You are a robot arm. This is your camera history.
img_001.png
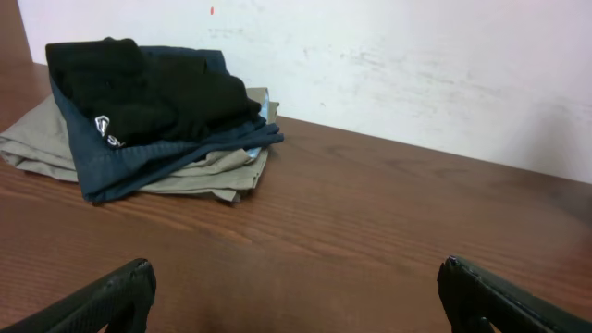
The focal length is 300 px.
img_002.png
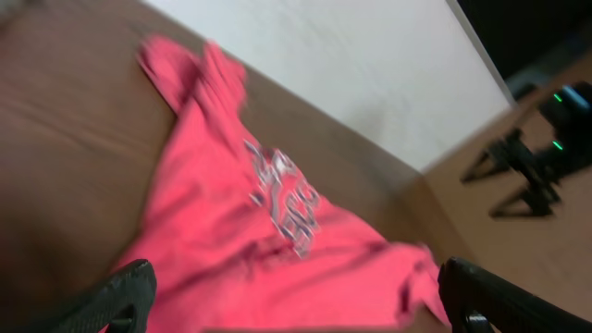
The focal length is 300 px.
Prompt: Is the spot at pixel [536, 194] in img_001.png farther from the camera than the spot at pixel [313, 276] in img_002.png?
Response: yes

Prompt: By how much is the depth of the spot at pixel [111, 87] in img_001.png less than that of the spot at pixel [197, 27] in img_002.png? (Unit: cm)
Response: 18.4 cm

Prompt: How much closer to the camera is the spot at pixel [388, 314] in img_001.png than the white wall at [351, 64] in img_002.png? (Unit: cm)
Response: 38.5 cm

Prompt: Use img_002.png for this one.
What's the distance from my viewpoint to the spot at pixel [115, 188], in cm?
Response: 24.6 cm

